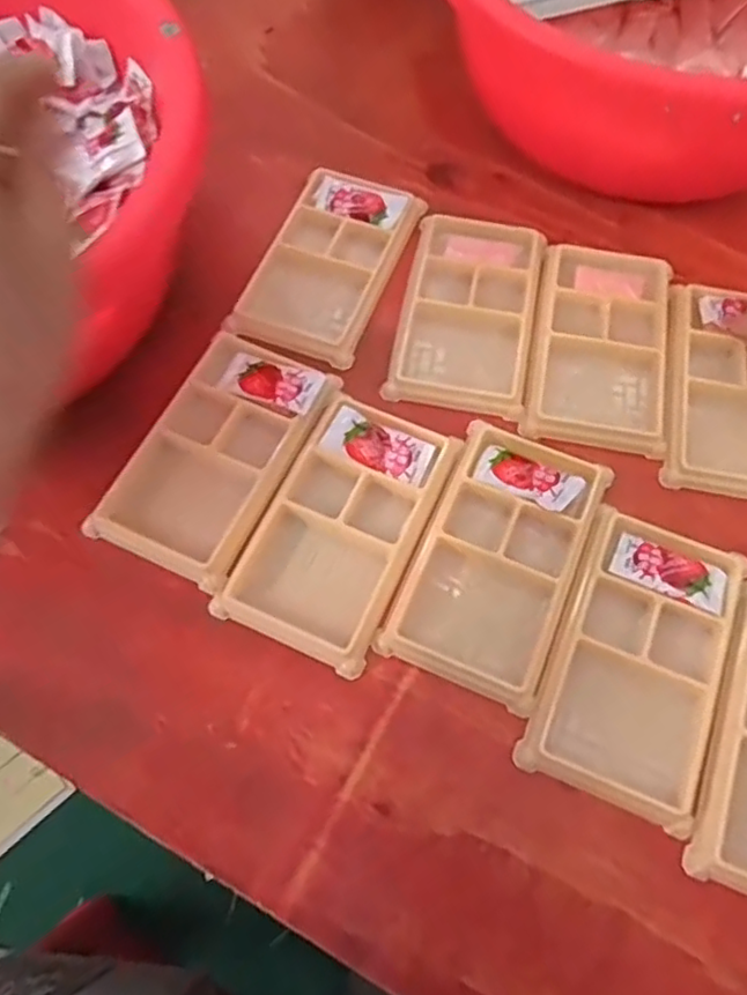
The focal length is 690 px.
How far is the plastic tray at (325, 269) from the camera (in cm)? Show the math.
Opposite edges: (367, 180), (285, 349)
Actual size: about 11.7 cm
Apparent size = sqrt((367 - 285)^2 + (349 - 180)^2) = 188 px
Distance from the camera = focal length * actual size / apparent size = 690 * 11.7 / 188 = 42.9 cm
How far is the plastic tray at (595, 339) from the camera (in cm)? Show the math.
Opposite edges: (594, 248), (594, 447)
Actual size: about 11.7 cm
Apparent size = 447 - 248 = 199 px
Distance from the camera = focal length * actual size / apparent size = 690 * 11.7 / 199 = 40.6 cm
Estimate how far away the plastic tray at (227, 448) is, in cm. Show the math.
Opposite edges: (274, 352), (149, 562)
Actual size: about 13.1 cm
Apparent size = sqrt((274 - 149)^2 + (562 - 352)^2) = 244 px
Distance from the camera = focal length * actual size / apparent size = 690 * 13.1 / 244 = 37.0 cm
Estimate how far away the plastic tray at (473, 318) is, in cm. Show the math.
Opposite edges: (484, 220), (452, 409)
Actual size: about 11.6 cm
Apparent size = sqrt((484 - 452)^2 + (409 - 220)^2) = 192 px
Distance from the camera = focal length * actual size / apparent size = 690 * 11.6 / 192 = 41.7 cm
